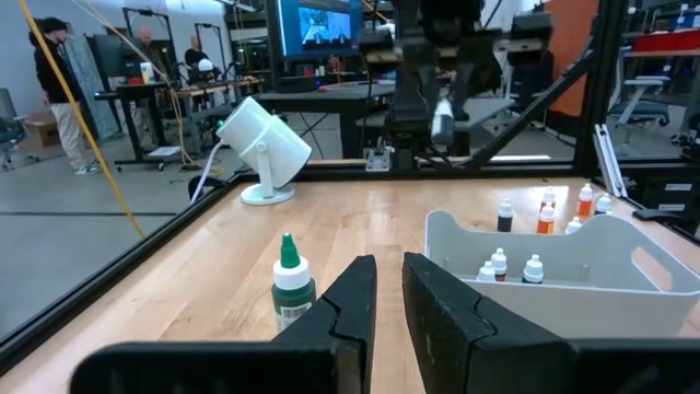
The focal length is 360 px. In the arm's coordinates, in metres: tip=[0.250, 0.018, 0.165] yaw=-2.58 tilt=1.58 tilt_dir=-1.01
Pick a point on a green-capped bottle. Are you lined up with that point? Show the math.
Green-capped bottle: at (291, 287)
Going straight down, the gripper lands: below the picture
Error right in the picture ≈ -0.061 m
Error up in the picture ≈ 0.127 m
Picture right, in the arm's axes = (cos(yaw), sin(yaw)) = (cos(-2.58), sin(-2.58)) = (-0.846, -0.533)
Picture up, in the arm's axes = (-sin(yaw), cos(yaw)) = (0.533, -0.846)
Move = error right × picture right + error up × picture up = -0.061 × (-0.846, -0.533) + 0.127 × (0.533, -0.846) = (0.119, -0.075) m
Goal = tip + move = (0.250, 0.018) + (0.119, -0.075) = (0.369, -0.057) m
Distance to move = √(0.119² + (-0.075)²) = 0.141 m
Lined up (within 0.02 m)? 0.141 ≥ 0.02, so no
